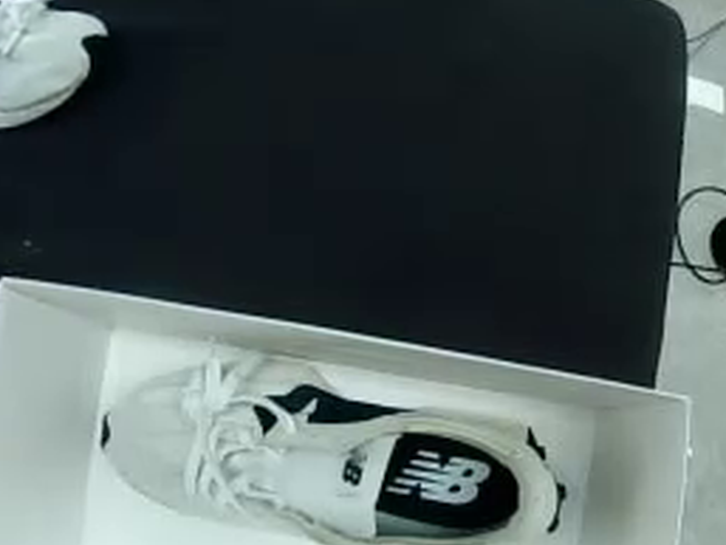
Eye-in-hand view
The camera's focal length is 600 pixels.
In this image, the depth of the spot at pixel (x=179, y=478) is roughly 32.7cm.
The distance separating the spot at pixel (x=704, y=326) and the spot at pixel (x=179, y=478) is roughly 114.4cm.
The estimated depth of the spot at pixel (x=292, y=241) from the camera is 43.4cm.
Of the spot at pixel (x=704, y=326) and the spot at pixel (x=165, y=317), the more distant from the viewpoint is the spot at pixel (x=704, y=326).
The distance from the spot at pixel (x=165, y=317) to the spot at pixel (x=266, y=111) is 21.0cm.
